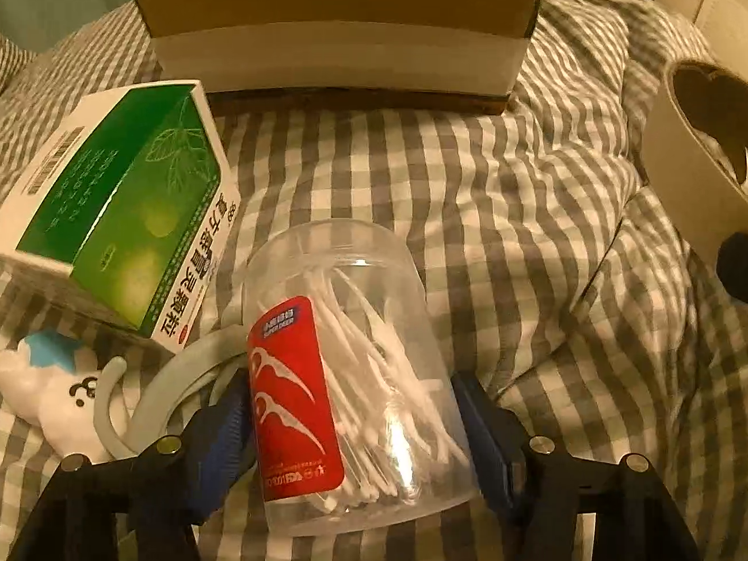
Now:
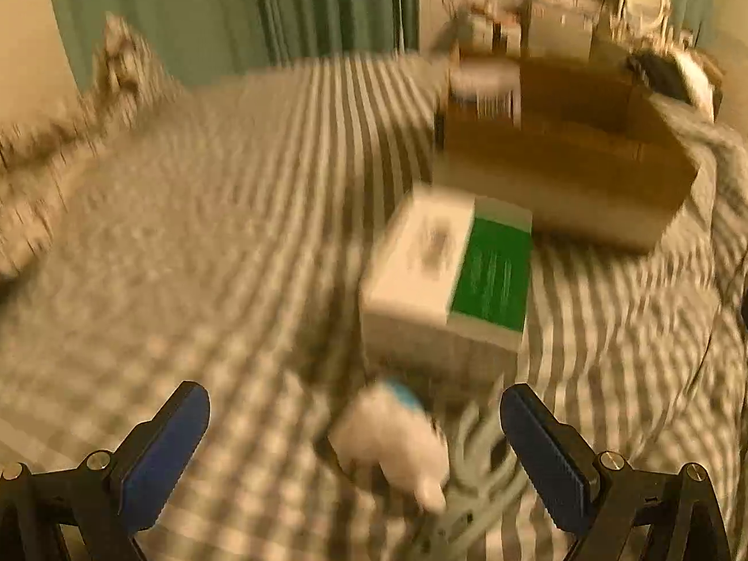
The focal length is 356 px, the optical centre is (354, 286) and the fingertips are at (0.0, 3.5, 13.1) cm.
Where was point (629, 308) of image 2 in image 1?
[452, 182]
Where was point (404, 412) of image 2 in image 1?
[35, 373]
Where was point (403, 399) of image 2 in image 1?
[37, 356]
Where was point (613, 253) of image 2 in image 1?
[428, 111]
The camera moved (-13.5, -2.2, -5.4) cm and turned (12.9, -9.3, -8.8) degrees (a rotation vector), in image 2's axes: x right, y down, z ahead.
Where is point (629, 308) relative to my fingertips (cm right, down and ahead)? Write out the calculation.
Same point in image 1: (452, 182)
Lens distortion: too large to triangulate
Estimated depth ≈ 21.3 cm
Right of the camera ≈ 21.2 cm
Down from the camera ≈ 1.7 cm
From the fingertips = (right, down, depth) - fingertips = (21.2, 1.7, 21.3) - (0.0, 3.5, 13.1) = (21.2, -1.8, 8.2) cm
If I closed now, would that point be between the fingertips? no
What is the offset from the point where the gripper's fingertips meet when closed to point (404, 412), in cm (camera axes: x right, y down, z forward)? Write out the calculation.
Same point in image 1: (35, 373)
Lens distortion: too large to triangulate
Estimated depth ≈ 15.5 cm
Right of the camera ≈ 2.3 cm
Down from the camera ≈ 5.8 cm
From the fingertips = (right, down, depth) - fingertips = (2.3, 5.8, 15.5) - (0.0, 3.5, 13.1) = (2.3, 2.3, 2.4) cm
If I closed now, would that point be between the fingertips? no
